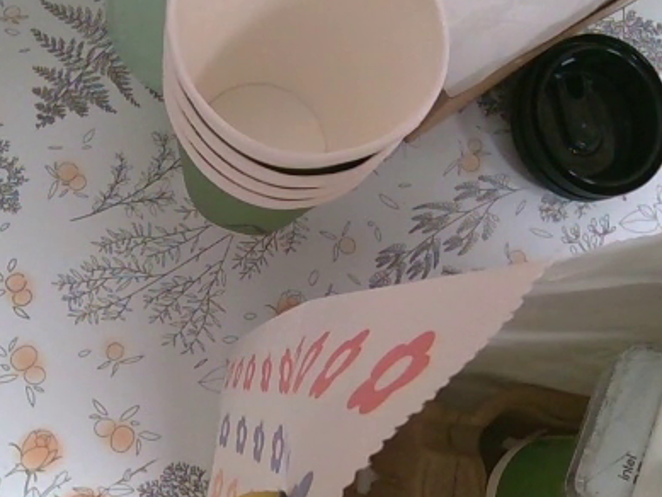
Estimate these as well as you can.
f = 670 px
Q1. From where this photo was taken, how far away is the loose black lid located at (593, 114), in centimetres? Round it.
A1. 40

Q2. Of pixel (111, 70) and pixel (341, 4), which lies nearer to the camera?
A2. pixel (341, 4)

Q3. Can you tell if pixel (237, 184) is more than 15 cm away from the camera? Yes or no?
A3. yes

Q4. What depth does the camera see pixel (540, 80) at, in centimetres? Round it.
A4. 37

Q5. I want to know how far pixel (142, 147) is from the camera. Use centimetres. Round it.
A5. 34

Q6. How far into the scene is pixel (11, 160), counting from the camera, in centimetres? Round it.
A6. 32

